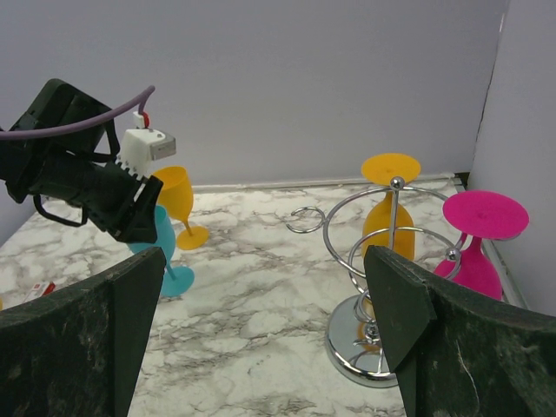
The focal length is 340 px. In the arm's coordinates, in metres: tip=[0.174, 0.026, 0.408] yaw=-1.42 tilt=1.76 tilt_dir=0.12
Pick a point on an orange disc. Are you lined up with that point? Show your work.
Orange disc: pixel (383, 167)
Spot straight below the gripper: below the image
Gap right in the image: about 0.129 m
Gap up in the image: about 0.283 m
Image right, in the arm's axes = (cos(yaw), sin(yaw)) = (cos(-1.42), sin(-1.42)) = (0.150, -0.989)
Image up, in the arm's axes = (-sin(yaw), cos(yaw)) = (0.989, 0.150)
Move = gap right * image right + gap up * image up = 0.129 * (0.150, -0.989) + 0.283 * (0.989, 0.150) = (0.299, -0.085) m
New position = tip + move = (0.174, 0.026) + (0.299, -0.085) = (0.473, -0.059) m
Length of the move = sqrt(0.299^2 + (-0.085)^2) = 0.311 m
Lined up (within 0.02 m)? 0.311 >= 0.02, so no
